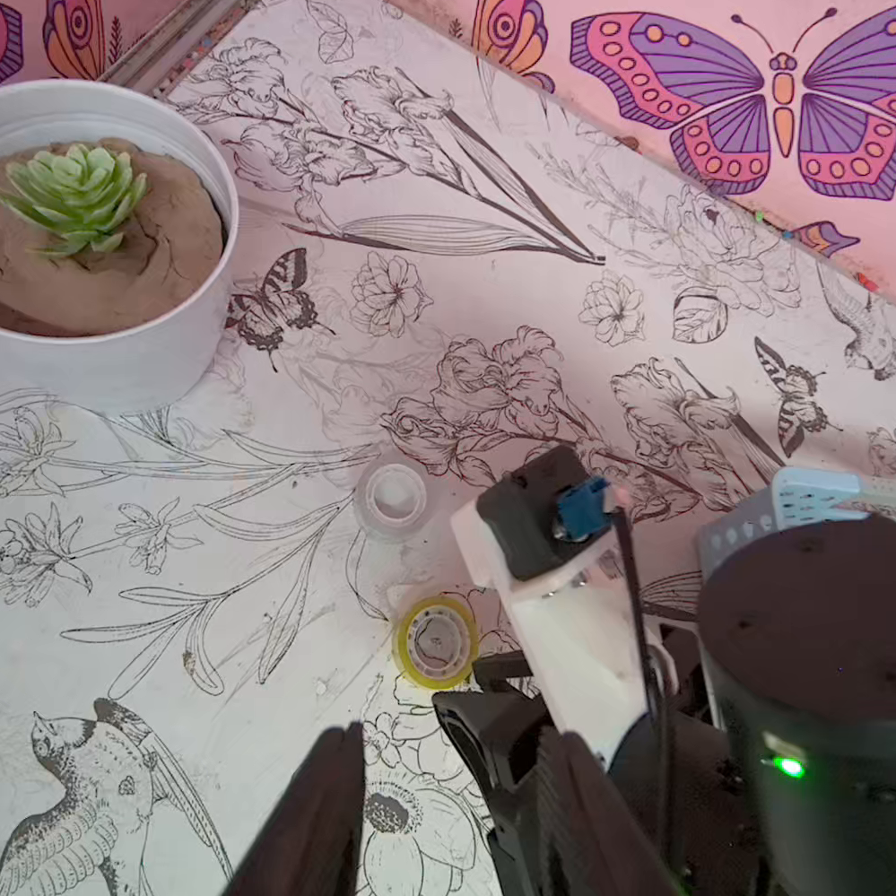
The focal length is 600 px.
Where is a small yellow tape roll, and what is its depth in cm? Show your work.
Pixel: (433, 642)
Edge pixels: (392, 642), (479, 642)
Apparent size = 479 − 392 = 87 px
Physical size ≈ 5.0 cm
Distance = focal length × physical size / apparent size = 600 × 5.0 / 87 = 34.5 cm
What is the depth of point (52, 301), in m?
0.263
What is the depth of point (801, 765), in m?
0.108
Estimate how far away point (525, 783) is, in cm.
20.1
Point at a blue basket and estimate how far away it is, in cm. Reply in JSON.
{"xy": [810, 496], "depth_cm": 35.0}
